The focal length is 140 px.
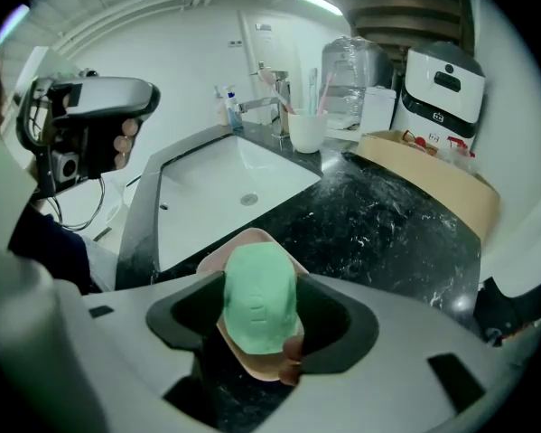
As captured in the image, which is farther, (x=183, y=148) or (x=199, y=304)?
(x=183, y=148)

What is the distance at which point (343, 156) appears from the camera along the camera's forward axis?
0.25 meters

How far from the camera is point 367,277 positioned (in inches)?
4.45

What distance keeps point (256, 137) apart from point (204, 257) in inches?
14.70

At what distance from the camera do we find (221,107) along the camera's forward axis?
489 millimetres

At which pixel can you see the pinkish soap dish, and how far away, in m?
(209,259), 0.130 m

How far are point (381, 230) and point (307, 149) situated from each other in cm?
20.6

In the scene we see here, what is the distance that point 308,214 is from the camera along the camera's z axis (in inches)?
6.74

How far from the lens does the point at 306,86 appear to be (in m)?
0.22

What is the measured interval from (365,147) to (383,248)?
1.522ft

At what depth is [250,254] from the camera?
0.10 metres

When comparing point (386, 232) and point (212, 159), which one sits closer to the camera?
point (386, 232)

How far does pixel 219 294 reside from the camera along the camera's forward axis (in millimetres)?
84

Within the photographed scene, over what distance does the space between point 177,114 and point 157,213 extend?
1788 millimetres

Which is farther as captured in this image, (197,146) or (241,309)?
(197,146)

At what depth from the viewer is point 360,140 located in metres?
0.42

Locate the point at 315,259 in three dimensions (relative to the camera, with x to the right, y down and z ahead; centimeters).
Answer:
(4.6, 4.4, 13.4)

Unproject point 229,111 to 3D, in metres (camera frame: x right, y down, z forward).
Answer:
(-0.159, -0.418, 0.443)
